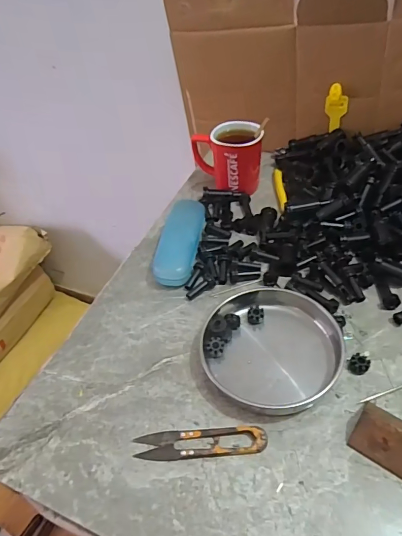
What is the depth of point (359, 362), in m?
0.40
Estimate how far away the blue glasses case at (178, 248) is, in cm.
52.9
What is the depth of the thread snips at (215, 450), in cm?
36.3
